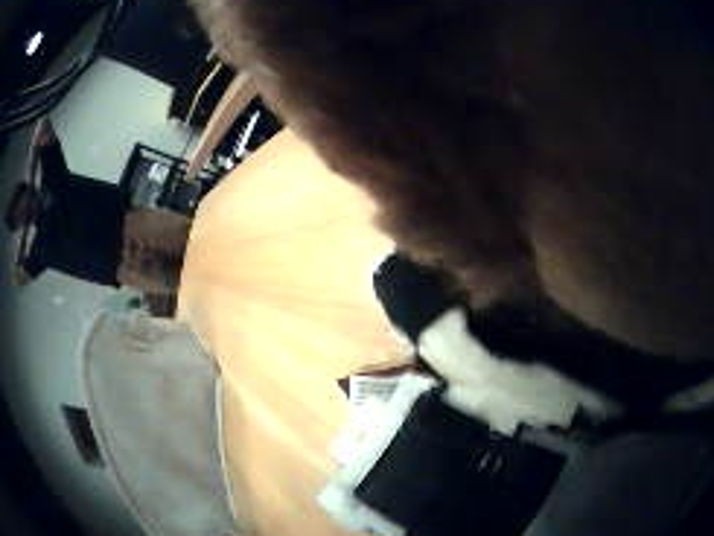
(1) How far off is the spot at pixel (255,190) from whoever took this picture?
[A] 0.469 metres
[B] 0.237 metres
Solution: [B]
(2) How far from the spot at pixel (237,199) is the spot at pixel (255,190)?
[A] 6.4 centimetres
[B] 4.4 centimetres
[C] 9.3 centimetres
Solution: [A]
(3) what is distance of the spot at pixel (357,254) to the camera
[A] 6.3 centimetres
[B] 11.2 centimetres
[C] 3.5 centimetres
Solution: [B]
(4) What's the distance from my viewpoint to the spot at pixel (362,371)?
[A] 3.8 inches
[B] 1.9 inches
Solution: [A]
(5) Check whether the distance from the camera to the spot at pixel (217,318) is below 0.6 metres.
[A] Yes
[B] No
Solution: [A]
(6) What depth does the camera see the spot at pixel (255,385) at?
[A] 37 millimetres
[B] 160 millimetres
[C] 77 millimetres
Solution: [B]
